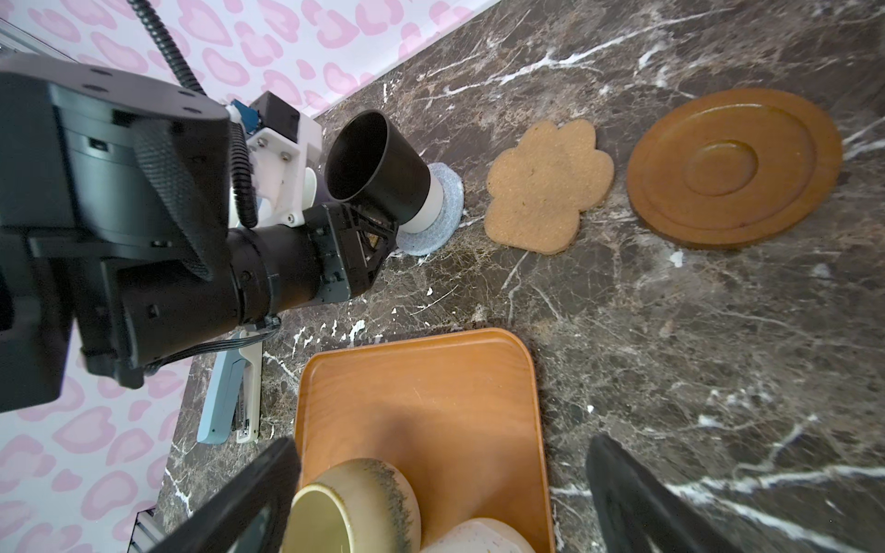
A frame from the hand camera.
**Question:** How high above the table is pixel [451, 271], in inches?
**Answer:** 0.0 inches.

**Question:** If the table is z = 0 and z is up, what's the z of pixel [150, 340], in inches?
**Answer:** 8.7 inches.

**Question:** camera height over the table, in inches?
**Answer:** 10.5 inches.

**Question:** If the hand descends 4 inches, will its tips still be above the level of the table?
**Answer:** Yes.

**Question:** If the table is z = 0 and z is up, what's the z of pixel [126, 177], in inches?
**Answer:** 9.8 inches.

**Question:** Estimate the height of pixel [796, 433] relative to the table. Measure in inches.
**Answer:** 0.0 inches.

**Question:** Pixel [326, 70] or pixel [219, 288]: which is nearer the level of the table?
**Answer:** Pixel [326, 70].

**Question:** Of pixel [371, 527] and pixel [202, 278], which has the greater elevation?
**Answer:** Pixel [202, 278].

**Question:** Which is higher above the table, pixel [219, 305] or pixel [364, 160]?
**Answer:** Pixel [219, 305].

